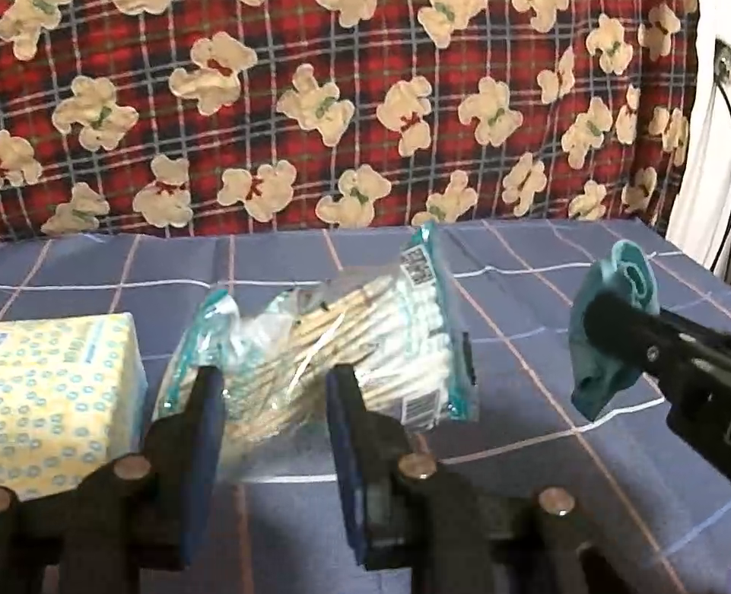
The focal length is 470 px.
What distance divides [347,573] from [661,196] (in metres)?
0.605

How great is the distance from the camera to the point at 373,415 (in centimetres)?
10.0

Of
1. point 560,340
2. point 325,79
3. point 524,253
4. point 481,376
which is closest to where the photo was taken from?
point 481,376

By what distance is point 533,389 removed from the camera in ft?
0.870

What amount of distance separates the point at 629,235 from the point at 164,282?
51.9 centimetres

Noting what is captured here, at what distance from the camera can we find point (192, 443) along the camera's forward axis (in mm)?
83

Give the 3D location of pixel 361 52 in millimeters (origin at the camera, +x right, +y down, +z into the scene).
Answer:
(4, -219, 379)

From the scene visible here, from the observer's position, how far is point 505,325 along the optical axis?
0.324 metres

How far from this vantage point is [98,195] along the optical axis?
36.5 centimetres

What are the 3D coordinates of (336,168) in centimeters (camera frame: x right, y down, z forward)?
(-2.6, -12.2, 43.3)

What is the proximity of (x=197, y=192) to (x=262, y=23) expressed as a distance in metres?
0.167

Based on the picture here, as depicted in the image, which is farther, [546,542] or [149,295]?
[149,295]

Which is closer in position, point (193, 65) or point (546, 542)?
point (546, 542)

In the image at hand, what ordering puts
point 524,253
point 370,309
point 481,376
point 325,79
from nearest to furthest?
point 370,309, point 481,376, point 325,79, point 524,253

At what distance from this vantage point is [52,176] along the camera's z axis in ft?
1.101

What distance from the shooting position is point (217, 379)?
0.109 meters

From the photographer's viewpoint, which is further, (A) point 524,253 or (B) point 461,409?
(A) point 524,253

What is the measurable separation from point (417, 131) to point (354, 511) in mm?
414

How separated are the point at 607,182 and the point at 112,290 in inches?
22.48

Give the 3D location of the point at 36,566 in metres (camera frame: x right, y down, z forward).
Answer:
(-0.054, 0.050, 0.057)

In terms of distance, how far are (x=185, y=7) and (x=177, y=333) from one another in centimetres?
26.0

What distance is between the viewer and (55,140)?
12.54 inches

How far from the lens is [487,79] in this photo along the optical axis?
42.4 cm
